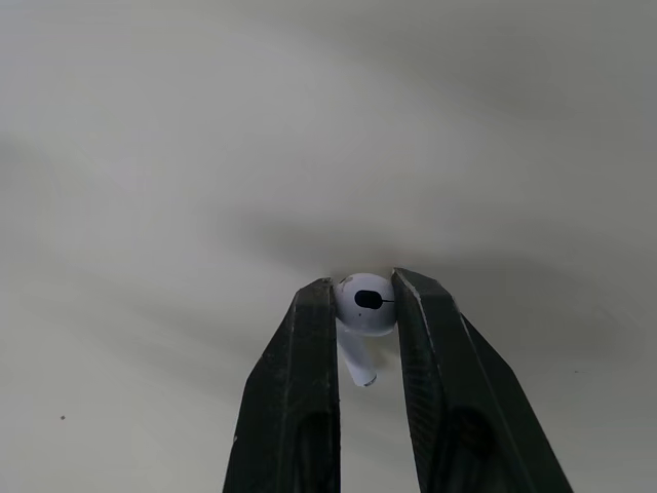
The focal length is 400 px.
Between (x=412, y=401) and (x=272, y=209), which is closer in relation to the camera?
(x=412, y=401)

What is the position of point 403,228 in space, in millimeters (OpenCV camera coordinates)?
(19, -5, 99)

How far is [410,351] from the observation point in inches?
3.11

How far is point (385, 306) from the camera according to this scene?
93 millimetres

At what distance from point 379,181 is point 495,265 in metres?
0.035

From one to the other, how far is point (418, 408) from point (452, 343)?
0.014m

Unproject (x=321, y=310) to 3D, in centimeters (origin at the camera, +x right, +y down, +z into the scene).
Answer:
(-0.1, 1.2, 7.8)

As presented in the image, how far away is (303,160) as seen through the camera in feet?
0.320

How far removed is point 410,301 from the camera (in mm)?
83

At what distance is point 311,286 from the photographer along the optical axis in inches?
3.46

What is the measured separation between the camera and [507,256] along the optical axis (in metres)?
0.096

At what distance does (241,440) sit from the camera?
0.058 metres

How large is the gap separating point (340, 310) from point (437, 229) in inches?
1.22

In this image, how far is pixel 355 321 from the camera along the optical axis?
0.309 ft

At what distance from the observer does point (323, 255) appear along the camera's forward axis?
0.105m

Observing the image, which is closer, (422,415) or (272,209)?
(422,415)

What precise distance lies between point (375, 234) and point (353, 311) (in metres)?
0.021

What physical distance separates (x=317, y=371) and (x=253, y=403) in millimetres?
11

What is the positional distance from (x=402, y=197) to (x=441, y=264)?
0.020m

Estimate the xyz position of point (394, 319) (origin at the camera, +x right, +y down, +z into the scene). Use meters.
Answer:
(0.016, 0.017, 0.094)
